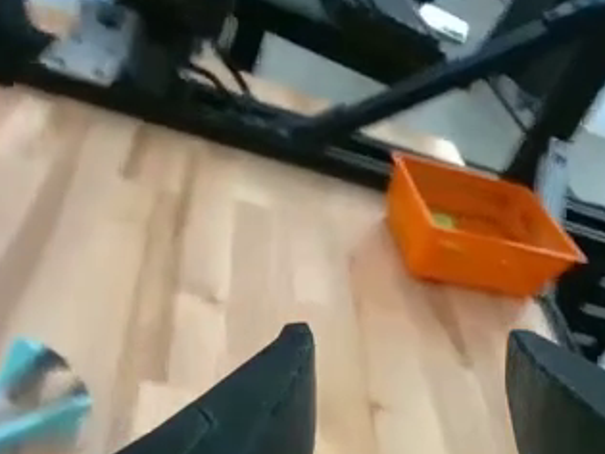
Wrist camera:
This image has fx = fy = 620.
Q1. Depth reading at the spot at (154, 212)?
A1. Roughly 44.9cm.

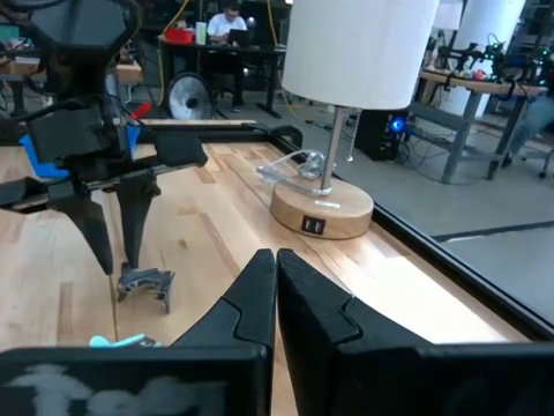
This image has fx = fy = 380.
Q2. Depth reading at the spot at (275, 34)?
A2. Roughly 391.1cm.

